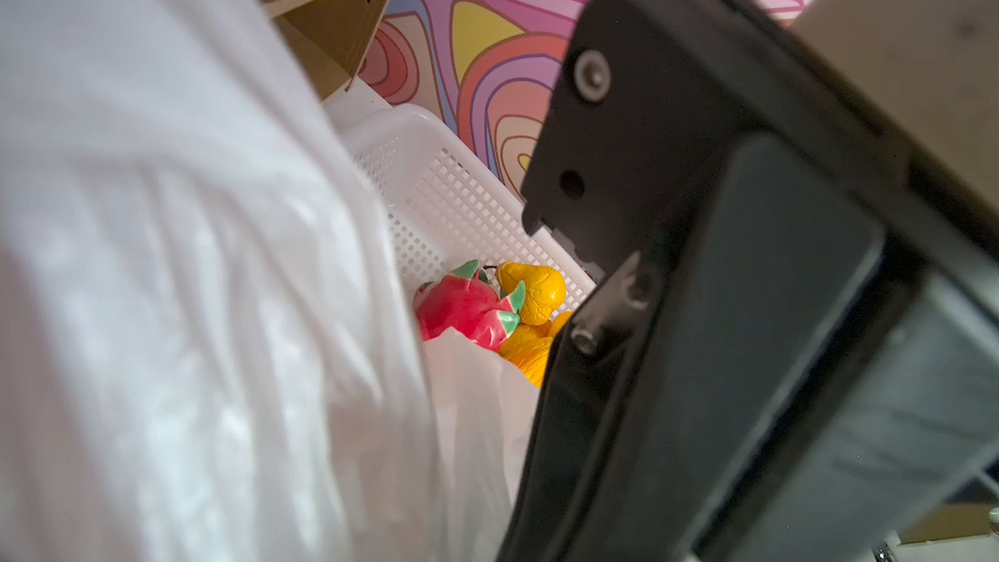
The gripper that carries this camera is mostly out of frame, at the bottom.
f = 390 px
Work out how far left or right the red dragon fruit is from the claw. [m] 0.061 meters to the left
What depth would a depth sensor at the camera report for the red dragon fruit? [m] 0.336 meters
